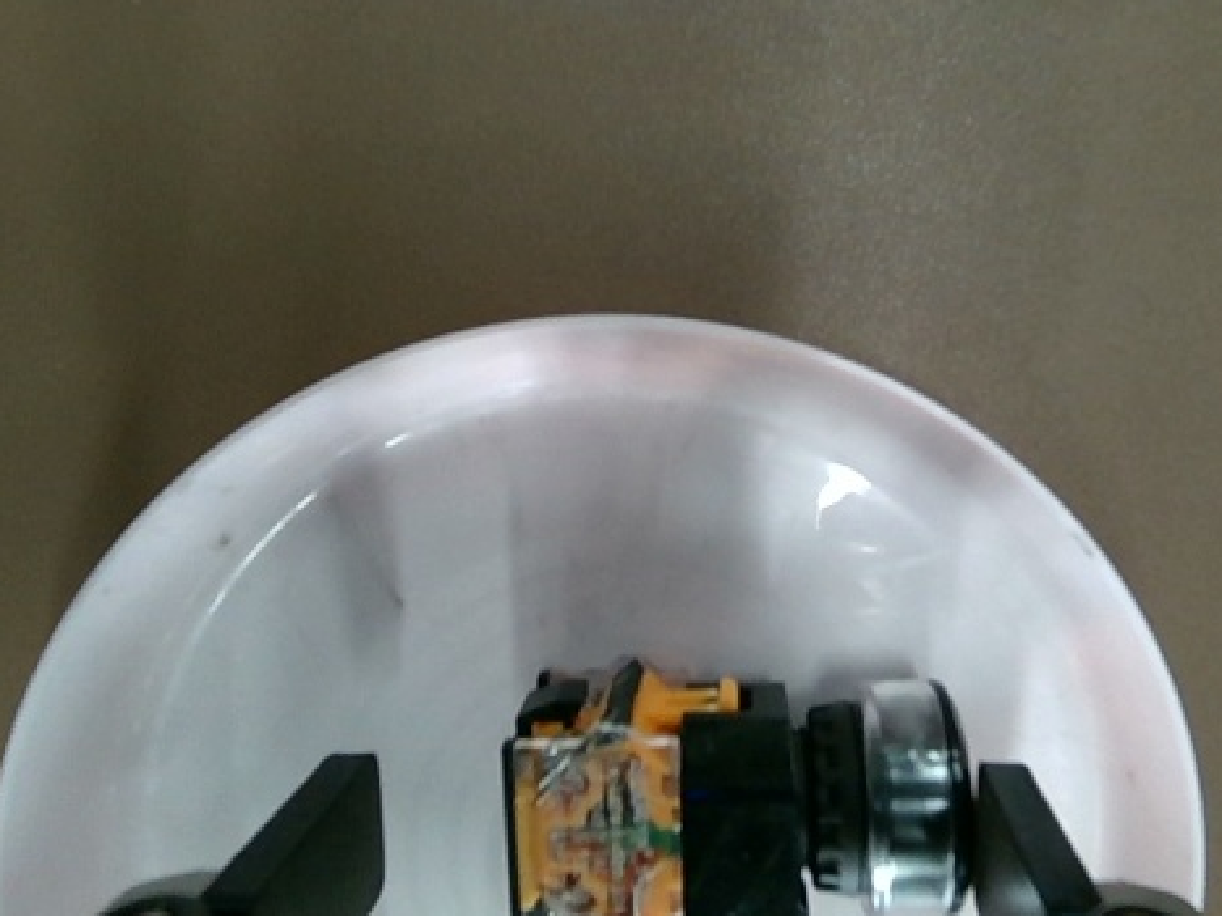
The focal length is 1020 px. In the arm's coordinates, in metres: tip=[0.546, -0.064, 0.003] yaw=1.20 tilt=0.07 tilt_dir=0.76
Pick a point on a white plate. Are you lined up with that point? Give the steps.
White plate: pixel (501, 503)
Going straight down, the gripper lands at: (688, 786)
Gap right in the image ≈ -0.029 m
Gap up in the image ≈ 0.046 m
Image right, in the arm's axes = (cos(yaw), sin(yaw)) = (cos(1.20), sin(1.20)) = (0.362, 0.932)
Image up, in the arm's axes = (-sin(yaw), cos(yaw)) = (-0.932, 0.362)
Move = gap right × image right + gap up × image up = -0.029 × (0.362, 0.932) + 0.046 × (-0.932, 0.362) = (-0.053, -0.010) m
Target = tip + move = (0.546, -0.064) + (-0.053, -0.010) = (0.493, -0.074) m
Distance to move = √((-0.053)² + (-0.010)²) = 0.054 m
Lined up (within 0.02 m)? 0.054 ≥ 0.02, so no
